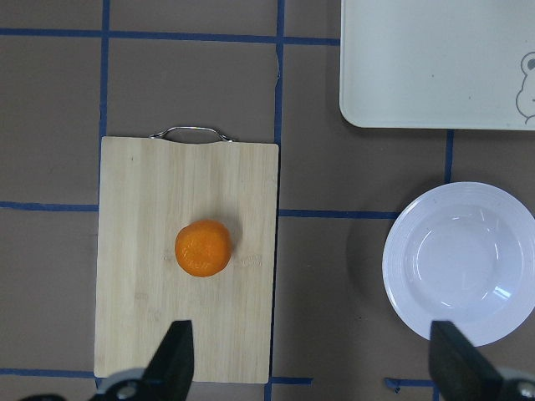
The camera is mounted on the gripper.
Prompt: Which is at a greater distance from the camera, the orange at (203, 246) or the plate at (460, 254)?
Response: plate

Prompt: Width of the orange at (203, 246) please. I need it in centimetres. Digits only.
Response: 6.7

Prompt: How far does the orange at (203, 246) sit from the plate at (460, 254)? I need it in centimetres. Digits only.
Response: 35.6

